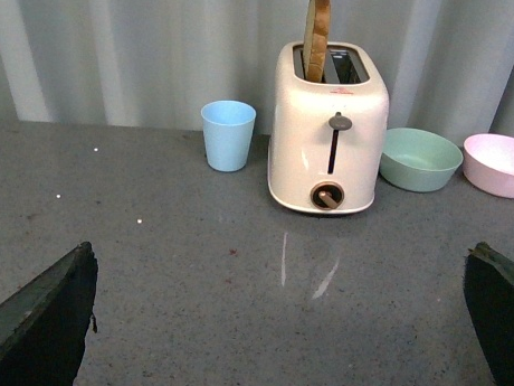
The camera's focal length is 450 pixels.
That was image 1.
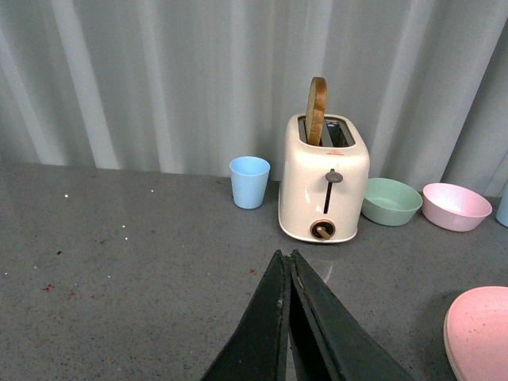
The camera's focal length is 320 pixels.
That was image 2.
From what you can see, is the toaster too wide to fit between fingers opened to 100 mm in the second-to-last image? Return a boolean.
true
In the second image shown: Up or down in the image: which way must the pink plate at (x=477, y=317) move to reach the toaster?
up
